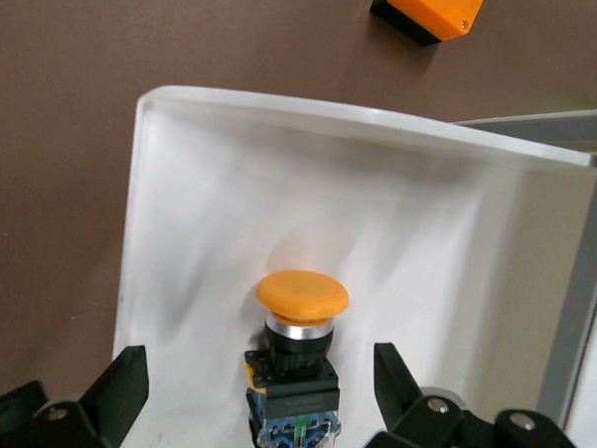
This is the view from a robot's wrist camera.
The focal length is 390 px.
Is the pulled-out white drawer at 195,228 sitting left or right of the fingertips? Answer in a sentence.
I'd say left.

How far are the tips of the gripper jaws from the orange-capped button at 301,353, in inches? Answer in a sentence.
The fingertips are 1.3 inches from the orange-capped button at 301,353.

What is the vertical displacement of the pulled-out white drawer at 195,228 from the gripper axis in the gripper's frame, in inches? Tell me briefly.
2.0 inches up in the wrist view.

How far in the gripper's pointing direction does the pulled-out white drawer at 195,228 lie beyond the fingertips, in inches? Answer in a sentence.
I'd say 0.7 inches.

